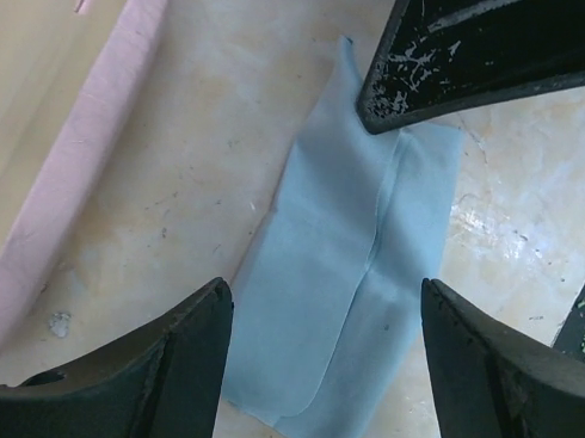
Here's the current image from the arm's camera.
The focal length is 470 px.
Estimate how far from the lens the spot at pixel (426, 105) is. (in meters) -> About 0.13 meters from the camera.
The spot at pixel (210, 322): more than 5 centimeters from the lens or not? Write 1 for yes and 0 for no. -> 1
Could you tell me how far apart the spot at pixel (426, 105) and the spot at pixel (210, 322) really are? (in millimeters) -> I get 86 millimeters.
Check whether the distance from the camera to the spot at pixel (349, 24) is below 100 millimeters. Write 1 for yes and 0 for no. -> 0
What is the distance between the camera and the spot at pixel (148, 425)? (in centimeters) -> About 8 centimeters.
